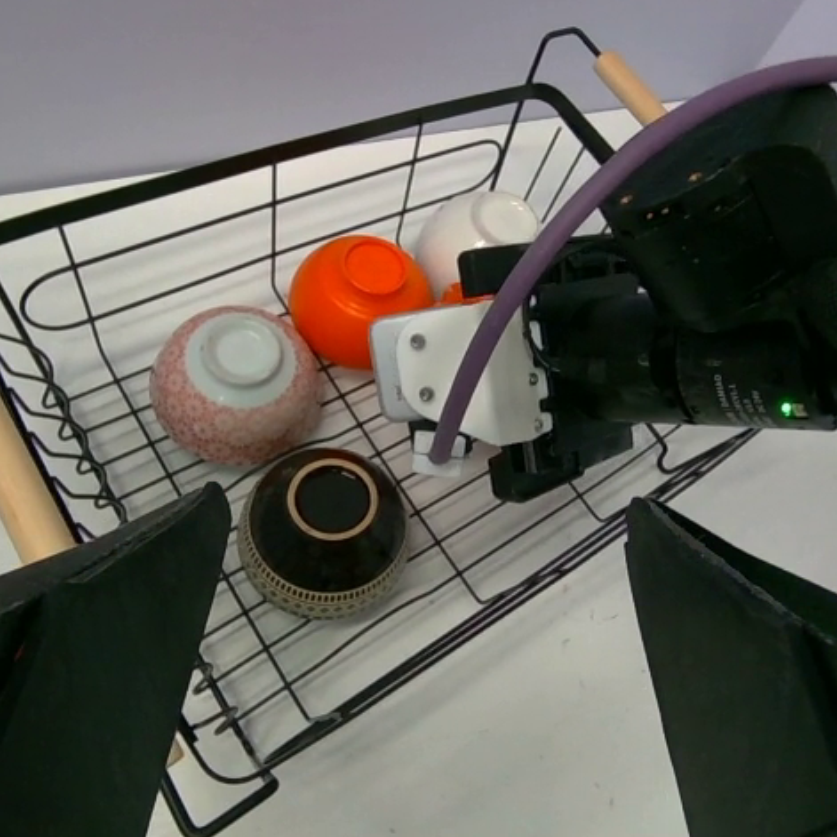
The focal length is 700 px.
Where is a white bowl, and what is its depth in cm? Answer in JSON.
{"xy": [477, 221], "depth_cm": 53.8}
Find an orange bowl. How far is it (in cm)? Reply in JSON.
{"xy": [358, 279], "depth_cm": 49.4}
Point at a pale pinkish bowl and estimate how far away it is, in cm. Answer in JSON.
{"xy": [235, 384], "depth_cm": 43.9}
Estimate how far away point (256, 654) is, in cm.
42.9
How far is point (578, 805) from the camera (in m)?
0.46
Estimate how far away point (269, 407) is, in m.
0.45
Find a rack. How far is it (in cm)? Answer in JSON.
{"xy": [86, 342], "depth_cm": 49.6}
